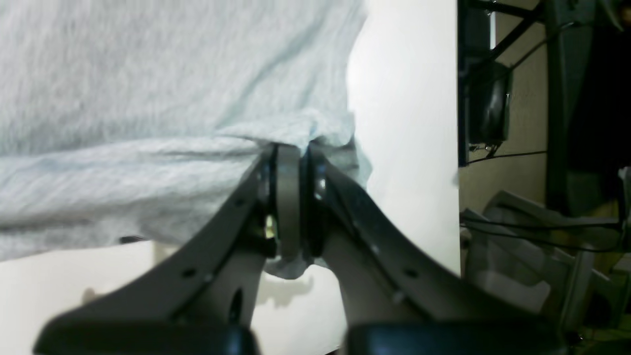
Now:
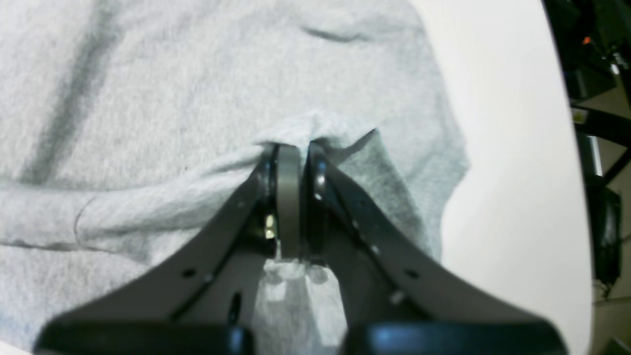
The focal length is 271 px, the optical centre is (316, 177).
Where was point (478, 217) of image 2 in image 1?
[376, 67]
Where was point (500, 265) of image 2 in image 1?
[393, 108]
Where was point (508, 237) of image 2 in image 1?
[400, 85]
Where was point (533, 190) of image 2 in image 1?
[423, 43]
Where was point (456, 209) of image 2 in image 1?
[357, 60]
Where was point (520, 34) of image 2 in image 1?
out of view
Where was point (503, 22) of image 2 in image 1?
out of view
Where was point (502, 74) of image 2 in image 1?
out of view
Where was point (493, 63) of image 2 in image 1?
out of view
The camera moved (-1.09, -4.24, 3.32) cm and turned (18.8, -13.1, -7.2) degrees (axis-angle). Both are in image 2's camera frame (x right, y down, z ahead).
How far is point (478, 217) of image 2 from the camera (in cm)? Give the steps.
Match in image 1: (376, 67)
Lens distortion: small
With the camera's turn undone = (376, 67) rotated by (-18.8, 13.1, 7.2) degrees = (447, 169)
Disparity in y = 169 - 217 = -48 px
Pixels from centre = 169 - 177 = -8 px
Depth = (focal length * move down - pixels from centre * move ahead) / disparity = (271 * (-4.24) - (-8) * 3.32) / (-48) = (-1149.04 - (-26.56)) / (-48) = -1122.48 / (-48) = 23.4 cm
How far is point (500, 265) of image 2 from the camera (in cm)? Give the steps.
Match in image 1: (393, 108)
Lens distortion: small
With the camera's turn undone = (393, 108) rotated by (-18.8, 13.1, 7.2) degrees = (467, 211)
Disparity in y = 211 - 265 = -54 px
Pixels from centre = 211 - 177 = 34 px
Depth = (focal length * move down - pixels from centre * move ahead) / disparity = (271 * (-4.24) - 34 * 3.32) / (-54) = (-1149.04 - 112.88) / (-54) = -1261.92 / (-54) = 23.4 cm
